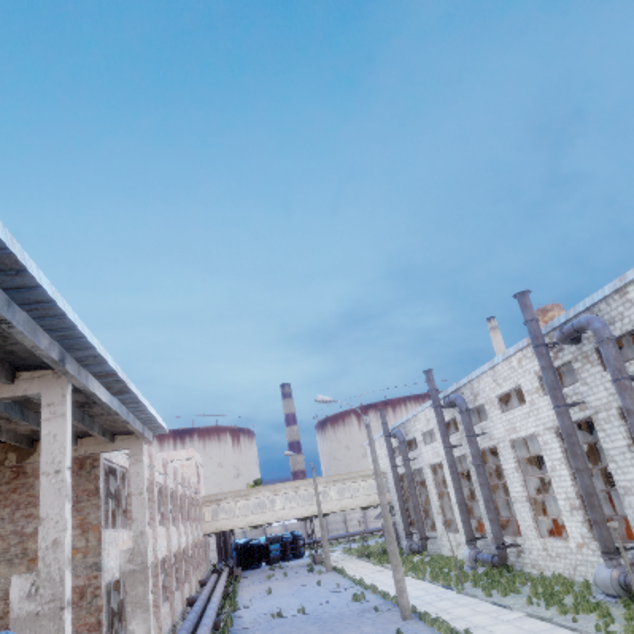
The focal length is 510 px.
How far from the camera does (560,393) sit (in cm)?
2254

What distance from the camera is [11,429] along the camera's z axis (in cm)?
1313

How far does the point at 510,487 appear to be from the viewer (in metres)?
29.3

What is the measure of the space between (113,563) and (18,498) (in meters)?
3.49

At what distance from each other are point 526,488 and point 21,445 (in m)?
24.9

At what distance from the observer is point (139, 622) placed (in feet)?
43.5

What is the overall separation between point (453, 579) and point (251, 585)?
1955 cm

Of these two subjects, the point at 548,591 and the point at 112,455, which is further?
the point at 548,591

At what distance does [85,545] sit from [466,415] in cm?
2332

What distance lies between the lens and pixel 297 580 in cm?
4063

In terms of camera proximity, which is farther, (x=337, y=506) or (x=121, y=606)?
(x=337, y=506)

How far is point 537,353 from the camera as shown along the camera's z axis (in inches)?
919

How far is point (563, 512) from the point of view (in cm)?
2484

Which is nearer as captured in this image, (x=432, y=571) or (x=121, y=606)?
(x=121, y=606)

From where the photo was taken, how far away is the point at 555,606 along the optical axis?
20.6m

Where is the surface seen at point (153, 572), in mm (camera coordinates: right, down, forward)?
(-7148, 11160, 21938)

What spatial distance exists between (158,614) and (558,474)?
1938cm

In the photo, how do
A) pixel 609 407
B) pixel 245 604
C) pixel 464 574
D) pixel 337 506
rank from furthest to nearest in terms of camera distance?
pixel 337 506, pixel 245 604, pixel 464 574, pixel 609 407

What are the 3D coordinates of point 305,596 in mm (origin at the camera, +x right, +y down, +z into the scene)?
(-754, 17934, 32528)

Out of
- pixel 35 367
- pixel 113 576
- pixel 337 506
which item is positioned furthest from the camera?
pixel 337 506

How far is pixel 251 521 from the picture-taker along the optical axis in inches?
1976

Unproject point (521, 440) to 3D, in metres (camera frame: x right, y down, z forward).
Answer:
(11.81, 7.20, 29.73)

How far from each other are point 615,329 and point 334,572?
31414 millimetres
